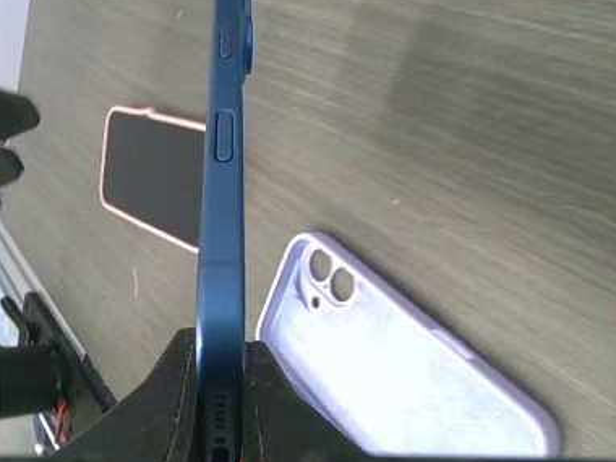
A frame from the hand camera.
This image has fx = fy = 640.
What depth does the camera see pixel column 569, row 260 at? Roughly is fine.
23 cm

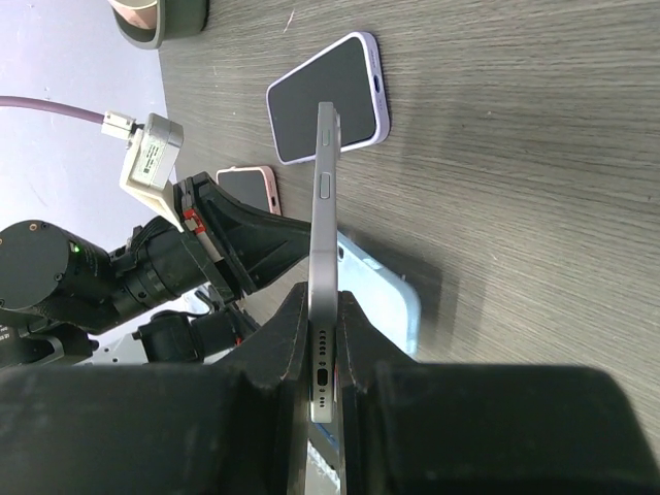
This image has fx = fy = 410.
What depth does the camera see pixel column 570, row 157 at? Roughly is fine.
19 cm

